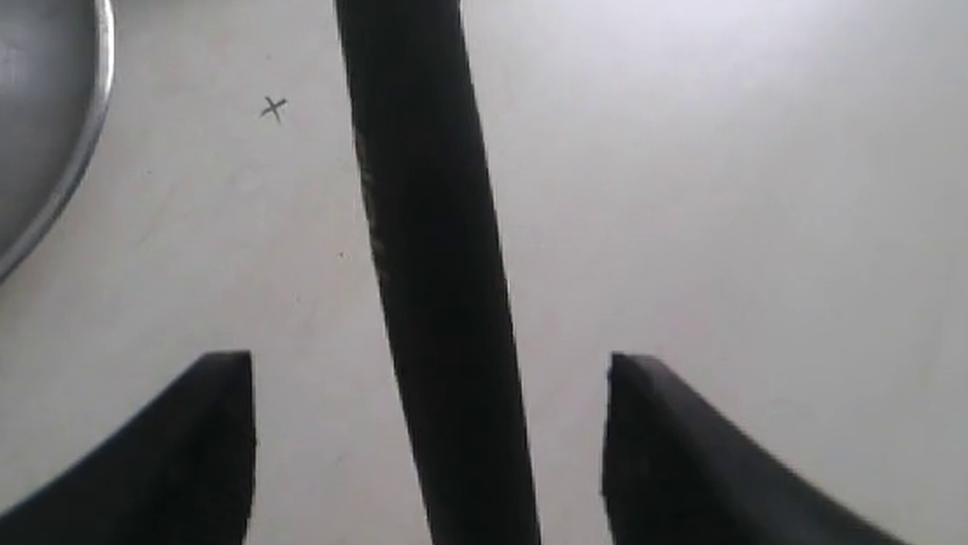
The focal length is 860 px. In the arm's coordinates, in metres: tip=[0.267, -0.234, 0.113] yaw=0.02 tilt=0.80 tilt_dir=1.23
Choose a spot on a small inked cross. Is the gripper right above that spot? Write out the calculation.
Small inked cross: at (273, 111)
Spot straight below the gripper: (441, 414)
Offset right in the picture ≈ -0.007 m
Offset up in the picture ≈ 0.106 m
Picture right, in the arm's axes = (cos(yaw), sin(yaw)) = (cos(0.02), sin(0.02)) = (1.000, 0.020)
Picture up, in the arm's axes = (-sin(yaw), cos(yaw)) = (-0.020, 1.000)
Move = offset right × picture right + offset up × picture up = -0.007 × (1.000, 0.020) + 0.106 × (-0.020, 1.000) = (-0.009, 0.106) m
Goal = tip + move = (0.267, -0.234) + (-0.009, 0.106) = (0.258, -0.128) m
Distance to move = √((-0.009)² + 0.106²) = 0.106 m
Lined up (within 0.02 m)? 0.106 ≥ 0.02, so no
